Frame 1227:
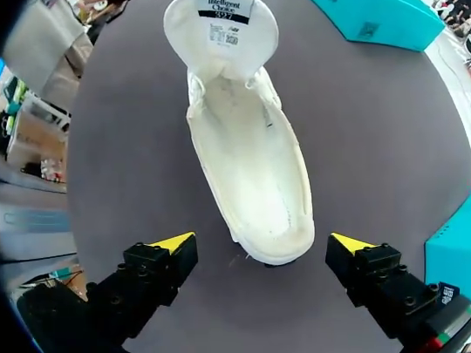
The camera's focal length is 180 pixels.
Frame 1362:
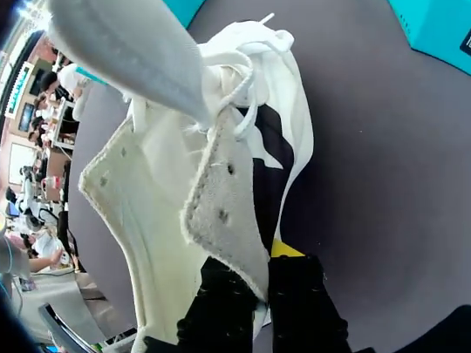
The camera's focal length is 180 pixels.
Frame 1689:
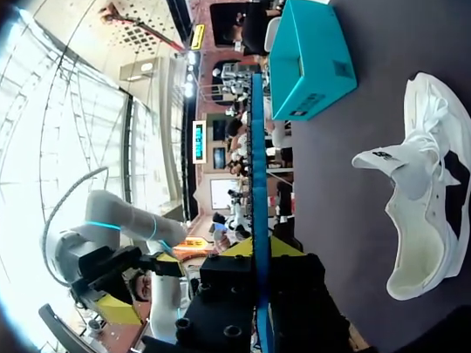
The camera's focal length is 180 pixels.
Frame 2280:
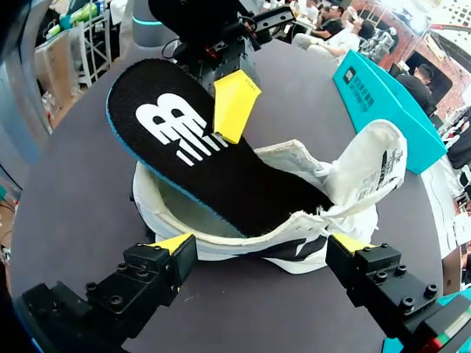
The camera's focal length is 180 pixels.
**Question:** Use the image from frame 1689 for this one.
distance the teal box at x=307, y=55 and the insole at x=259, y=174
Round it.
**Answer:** 37 cm

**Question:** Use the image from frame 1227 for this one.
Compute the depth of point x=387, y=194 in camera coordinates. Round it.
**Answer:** 19 cm

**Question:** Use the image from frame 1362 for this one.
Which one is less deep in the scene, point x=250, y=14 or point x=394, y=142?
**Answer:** Point x=394, y=142

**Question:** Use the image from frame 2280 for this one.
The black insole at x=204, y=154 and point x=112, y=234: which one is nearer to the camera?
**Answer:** The black insole at x=204, y=154

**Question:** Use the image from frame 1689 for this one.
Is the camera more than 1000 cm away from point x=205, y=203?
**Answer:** No

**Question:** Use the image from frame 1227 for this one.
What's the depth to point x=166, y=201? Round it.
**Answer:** 24 cm

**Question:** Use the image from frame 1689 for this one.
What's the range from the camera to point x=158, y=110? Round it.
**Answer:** 596 cm

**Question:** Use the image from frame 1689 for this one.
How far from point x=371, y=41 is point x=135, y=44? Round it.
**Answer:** 711 cm

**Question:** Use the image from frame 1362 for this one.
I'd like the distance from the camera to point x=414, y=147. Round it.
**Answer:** 12 cm

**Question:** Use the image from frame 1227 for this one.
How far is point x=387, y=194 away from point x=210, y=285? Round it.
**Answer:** 28 cm

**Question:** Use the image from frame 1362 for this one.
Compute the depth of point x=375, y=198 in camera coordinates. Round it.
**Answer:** 14 cm

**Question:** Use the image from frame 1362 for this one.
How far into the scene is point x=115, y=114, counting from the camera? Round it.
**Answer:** 36 cm

